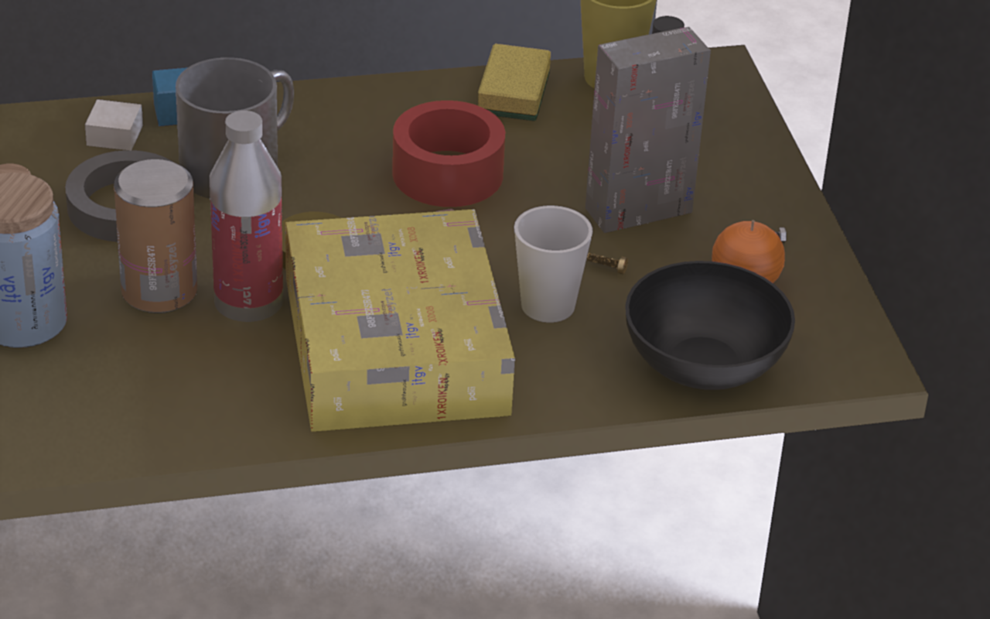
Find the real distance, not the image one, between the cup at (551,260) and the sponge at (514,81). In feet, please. Approx. 1.1ft
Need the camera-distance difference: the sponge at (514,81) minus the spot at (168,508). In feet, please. Approx. -2.6ft
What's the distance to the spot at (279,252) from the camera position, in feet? Approx. 6.9ft
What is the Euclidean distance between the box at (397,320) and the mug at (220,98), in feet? Approx. 1.2ft
